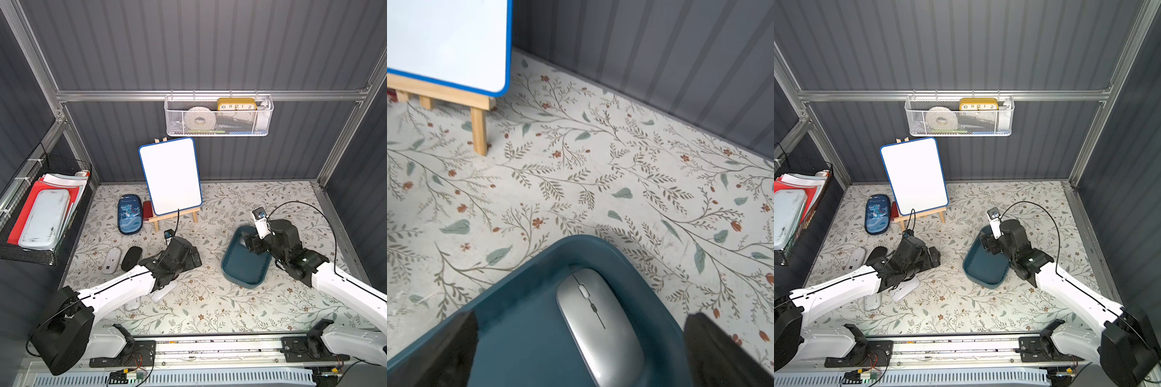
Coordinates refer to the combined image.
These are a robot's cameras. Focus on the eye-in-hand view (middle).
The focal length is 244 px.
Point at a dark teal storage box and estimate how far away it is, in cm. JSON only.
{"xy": [517, 348], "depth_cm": 23.7}
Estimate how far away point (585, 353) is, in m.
0.23
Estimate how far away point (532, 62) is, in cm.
50.4
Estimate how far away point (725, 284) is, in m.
0.31
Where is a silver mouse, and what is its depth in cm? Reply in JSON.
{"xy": [600, 330], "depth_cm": 23.7}
